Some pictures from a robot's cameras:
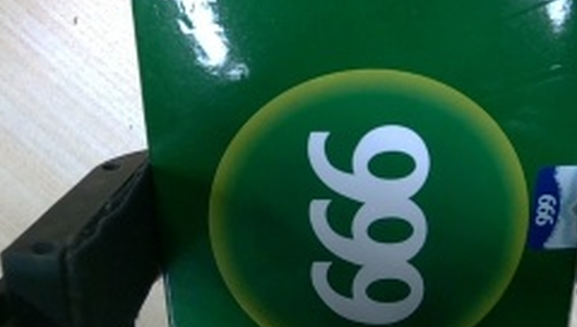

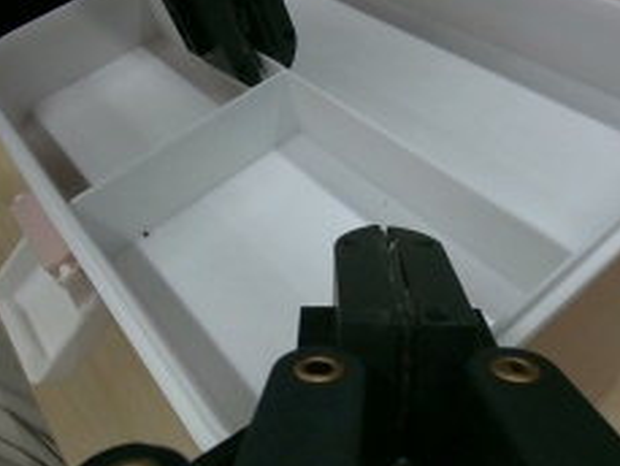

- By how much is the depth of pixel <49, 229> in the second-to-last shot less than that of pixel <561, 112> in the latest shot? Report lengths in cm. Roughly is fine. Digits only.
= 10
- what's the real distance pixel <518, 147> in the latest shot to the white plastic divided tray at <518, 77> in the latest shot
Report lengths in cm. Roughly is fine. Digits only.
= 3
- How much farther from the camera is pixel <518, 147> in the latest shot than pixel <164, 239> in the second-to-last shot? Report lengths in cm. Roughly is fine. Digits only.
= 8
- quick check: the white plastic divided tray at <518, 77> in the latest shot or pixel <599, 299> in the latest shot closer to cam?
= pixel <599, 299> in the latest shot
